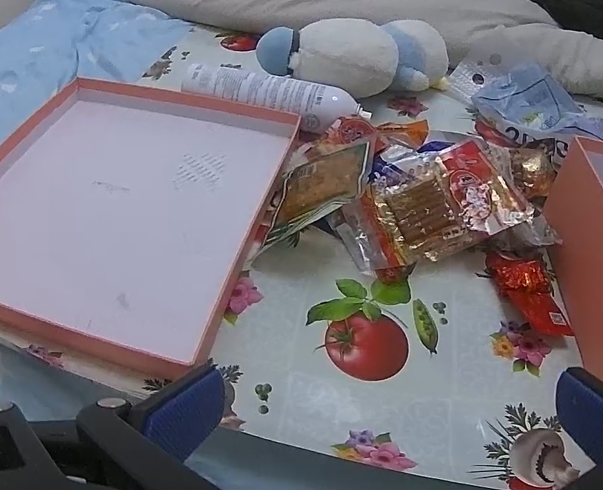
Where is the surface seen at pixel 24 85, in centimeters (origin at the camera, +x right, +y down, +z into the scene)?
(-41.2, -22.7, 64.9)

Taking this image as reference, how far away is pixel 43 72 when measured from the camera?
67.5 cm

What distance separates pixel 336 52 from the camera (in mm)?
579

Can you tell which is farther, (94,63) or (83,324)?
(94,63)

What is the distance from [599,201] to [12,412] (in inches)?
17.87

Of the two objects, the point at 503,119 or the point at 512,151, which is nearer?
the point at 512,151

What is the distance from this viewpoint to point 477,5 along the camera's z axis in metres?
0.758

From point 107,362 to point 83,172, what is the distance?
0.246 m

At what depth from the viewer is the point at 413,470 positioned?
0.328 meters

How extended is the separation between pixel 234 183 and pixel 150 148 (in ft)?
0.382

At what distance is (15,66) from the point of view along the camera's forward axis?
0.684 meters

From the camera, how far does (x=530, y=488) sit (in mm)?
314

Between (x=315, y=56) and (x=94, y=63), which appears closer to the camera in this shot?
(x=315, y=56)

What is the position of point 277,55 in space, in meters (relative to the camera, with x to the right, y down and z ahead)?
(-0.036, -0.232, 0.608)

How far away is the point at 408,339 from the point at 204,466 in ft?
0.628

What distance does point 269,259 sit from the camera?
18.26 inches

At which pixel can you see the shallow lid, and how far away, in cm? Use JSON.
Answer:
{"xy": [96, 211], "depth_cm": 48.2}

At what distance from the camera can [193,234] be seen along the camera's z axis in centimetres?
47.3
